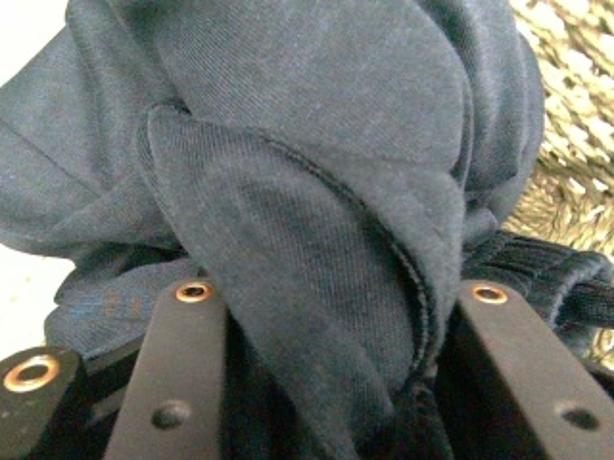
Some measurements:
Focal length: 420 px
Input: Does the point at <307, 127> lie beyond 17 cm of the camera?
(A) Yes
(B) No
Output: (B)
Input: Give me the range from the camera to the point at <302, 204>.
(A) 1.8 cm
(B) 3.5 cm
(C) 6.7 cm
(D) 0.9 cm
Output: (C)
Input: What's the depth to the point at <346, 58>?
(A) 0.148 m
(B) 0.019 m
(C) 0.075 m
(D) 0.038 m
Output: (C)
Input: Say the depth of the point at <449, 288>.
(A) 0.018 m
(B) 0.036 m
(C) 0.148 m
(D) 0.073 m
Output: (D)
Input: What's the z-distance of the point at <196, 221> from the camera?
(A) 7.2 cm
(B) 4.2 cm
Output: (A)
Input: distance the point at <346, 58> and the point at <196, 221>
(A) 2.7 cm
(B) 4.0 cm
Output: (B)
